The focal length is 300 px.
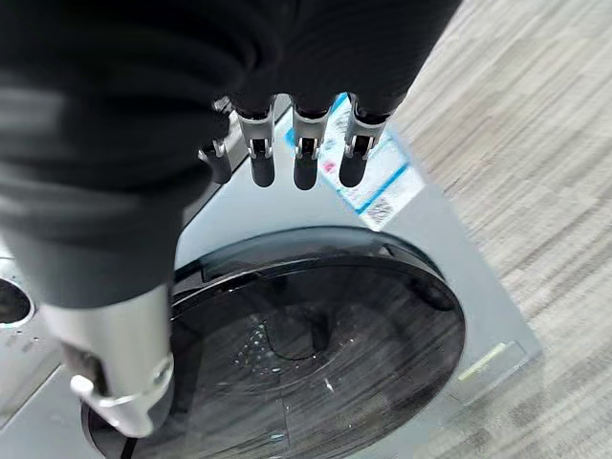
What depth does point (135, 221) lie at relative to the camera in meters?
0.063

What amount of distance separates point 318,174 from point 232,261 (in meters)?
0.112

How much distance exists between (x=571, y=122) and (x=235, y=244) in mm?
917

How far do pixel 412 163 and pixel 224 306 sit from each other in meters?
0.225

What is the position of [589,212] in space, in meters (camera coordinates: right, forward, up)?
(0.616, 0.617, 0.063)

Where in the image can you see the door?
(316, 344)

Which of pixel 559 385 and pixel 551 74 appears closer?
pixel 559 385

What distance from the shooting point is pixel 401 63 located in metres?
0.076

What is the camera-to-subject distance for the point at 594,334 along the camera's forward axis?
52.2cm

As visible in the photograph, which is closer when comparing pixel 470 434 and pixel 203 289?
pixel 203 289

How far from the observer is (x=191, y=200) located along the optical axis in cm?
7.5

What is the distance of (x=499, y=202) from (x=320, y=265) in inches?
27.59

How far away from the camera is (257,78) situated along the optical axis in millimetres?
75

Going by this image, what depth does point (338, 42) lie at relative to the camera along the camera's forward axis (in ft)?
0.221

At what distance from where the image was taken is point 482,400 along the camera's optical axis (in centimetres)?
59.0

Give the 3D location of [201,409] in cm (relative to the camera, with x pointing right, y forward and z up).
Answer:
(-11.5, 39.0, -21.5)

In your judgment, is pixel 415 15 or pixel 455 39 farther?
pixel 455 39

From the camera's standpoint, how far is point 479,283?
407 millimetres
